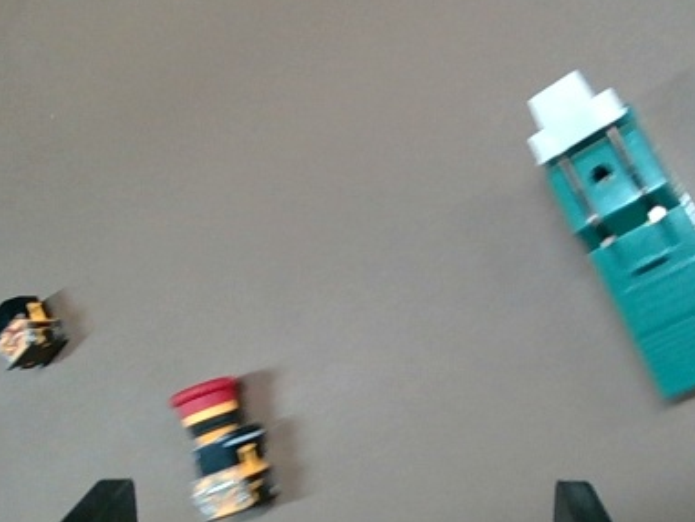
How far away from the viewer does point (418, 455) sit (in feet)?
1.181

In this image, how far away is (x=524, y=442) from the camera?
0.331m

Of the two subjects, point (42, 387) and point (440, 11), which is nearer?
point (440, 11)

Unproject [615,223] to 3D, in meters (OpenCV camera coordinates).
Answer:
(0.108, -0.015, 0.276)

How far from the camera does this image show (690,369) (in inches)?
10.56

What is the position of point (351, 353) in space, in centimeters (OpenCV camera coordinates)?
(0.3, 5.0, 38.6)

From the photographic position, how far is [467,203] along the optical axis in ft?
1.165

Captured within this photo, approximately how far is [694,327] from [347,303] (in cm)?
18.2

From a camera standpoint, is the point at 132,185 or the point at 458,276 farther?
the point at 132,185

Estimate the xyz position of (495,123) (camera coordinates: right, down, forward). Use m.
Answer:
(0.074, -0.069, 0.350)

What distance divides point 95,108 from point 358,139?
22.0cm

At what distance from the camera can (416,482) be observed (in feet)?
1.180

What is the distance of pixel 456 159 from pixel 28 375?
357 millimetres

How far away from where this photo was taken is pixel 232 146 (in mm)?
441

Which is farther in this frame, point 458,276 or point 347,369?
point 347,369

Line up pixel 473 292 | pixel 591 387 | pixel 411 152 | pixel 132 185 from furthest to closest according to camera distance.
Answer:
1. pixel 132 185
2. pixel 411 152
3. pixel 473 292
4. pixel 591 387

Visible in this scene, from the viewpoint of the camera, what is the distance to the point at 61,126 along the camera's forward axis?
52.9 centimetres

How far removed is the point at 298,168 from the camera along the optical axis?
413 mm

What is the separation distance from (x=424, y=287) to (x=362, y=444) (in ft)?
0.298

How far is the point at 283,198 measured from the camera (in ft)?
1.369

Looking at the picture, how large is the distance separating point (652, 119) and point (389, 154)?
0.445 feet

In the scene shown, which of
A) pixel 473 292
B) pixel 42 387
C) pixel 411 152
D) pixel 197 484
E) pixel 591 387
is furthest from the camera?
pixel 42 387

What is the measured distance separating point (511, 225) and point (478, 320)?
50 millimetres
